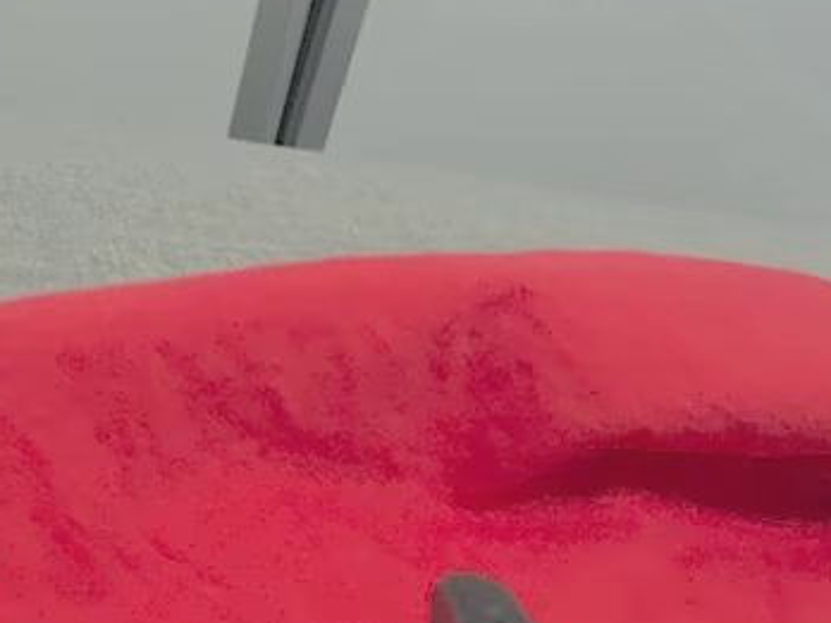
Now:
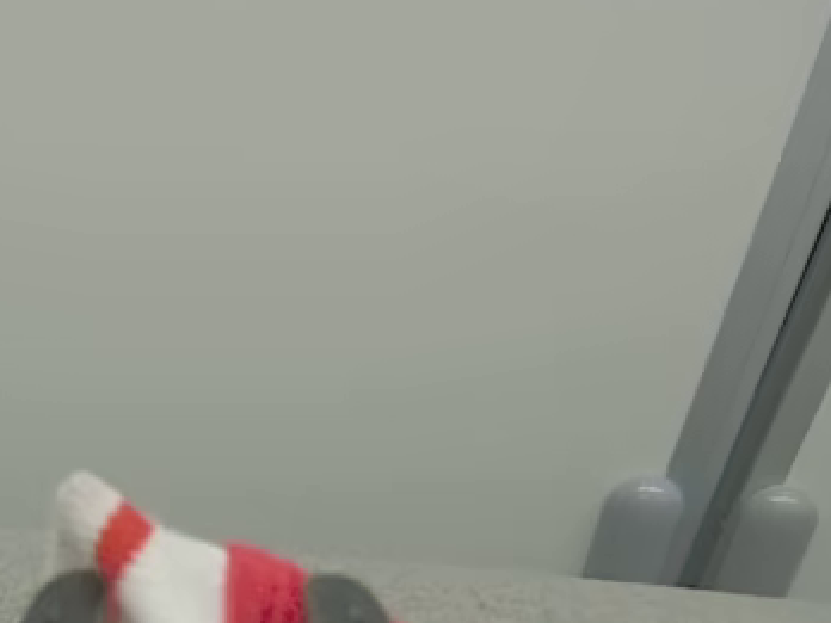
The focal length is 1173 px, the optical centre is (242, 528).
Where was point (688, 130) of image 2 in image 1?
out of view
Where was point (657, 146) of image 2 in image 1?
out of view
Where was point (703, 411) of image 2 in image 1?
[250, 81]
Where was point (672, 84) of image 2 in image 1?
out of view
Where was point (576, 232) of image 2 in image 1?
out of view
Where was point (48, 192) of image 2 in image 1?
out of view
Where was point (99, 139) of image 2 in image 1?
out of view
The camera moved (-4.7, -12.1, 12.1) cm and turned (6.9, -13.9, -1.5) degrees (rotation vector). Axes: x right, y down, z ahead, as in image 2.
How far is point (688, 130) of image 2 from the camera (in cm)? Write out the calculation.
Match in image 1: out of view, so can't triangulate
Depth ≈ 50.3 cm
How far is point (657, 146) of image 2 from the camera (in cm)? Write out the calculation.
Match in image 1: out of view, so can't triangulate
Depth ≈ 50.7 cm
